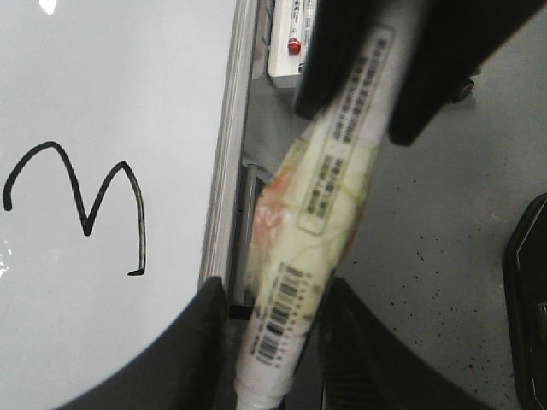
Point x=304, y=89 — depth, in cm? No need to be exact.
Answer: 9 cm
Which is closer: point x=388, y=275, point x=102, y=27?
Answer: point x=102, y=27
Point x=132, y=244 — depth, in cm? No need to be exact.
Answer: 25 cm
